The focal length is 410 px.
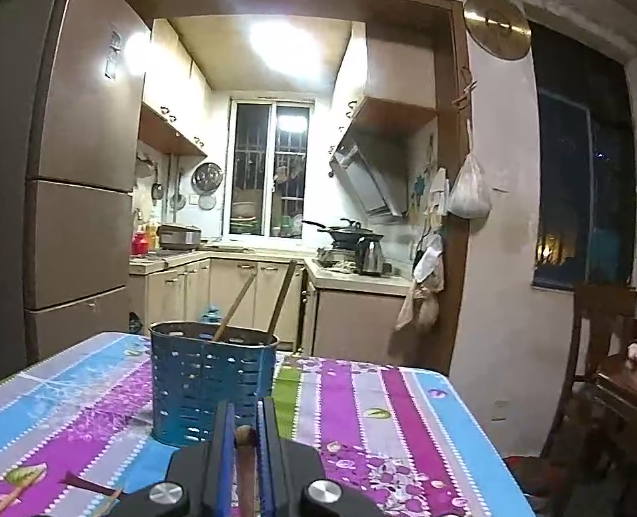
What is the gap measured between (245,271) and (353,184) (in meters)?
1.124

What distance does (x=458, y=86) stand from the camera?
1.588m

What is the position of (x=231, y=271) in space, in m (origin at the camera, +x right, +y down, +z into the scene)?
(-0.705, 0.102, 3.293)

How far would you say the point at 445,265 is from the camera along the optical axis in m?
1.681

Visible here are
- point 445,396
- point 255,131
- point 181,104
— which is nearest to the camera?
point 445,396

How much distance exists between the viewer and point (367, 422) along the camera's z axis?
1.866 feet

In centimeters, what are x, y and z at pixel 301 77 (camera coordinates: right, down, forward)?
(-8.9, -156.1, 328.6)

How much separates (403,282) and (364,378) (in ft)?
4.598

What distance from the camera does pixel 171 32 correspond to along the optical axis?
2.263 metres

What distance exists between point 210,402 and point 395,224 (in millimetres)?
2361

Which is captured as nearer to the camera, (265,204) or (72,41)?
(72,41)

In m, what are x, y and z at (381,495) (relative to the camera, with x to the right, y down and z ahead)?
(0.078, 0.250, 0.385)

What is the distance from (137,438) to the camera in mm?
431

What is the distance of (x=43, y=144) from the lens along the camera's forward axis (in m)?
0.850

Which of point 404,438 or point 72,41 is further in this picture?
point 72,41

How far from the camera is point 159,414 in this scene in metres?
0.437

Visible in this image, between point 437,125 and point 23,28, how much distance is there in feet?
5.992

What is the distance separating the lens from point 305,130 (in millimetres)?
3793

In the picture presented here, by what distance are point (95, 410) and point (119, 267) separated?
3.179 feet

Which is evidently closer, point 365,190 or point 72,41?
point 72,41

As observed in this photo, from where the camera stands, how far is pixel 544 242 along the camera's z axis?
1.685 m

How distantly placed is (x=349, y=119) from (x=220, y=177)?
1.719m

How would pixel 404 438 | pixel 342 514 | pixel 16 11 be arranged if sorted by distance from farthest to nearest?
pixel 16 11 → pixel 404 438 → pixel 342 514
